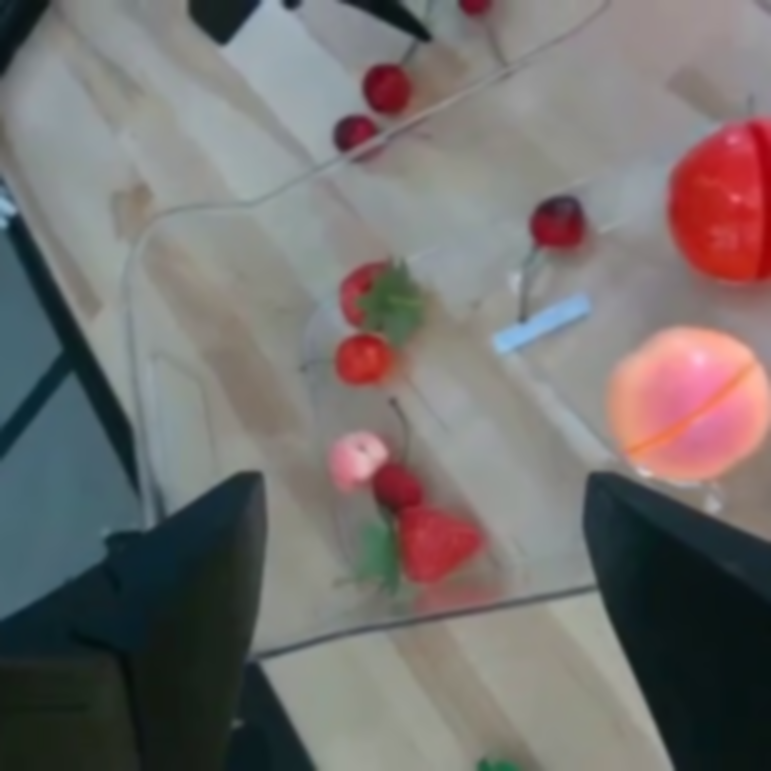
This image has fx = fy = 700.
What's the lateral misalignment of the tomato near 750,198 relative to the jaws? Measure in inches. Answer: right by 4.2 inches
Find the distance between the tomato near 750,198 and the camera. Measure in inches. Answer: about 8.7 inches
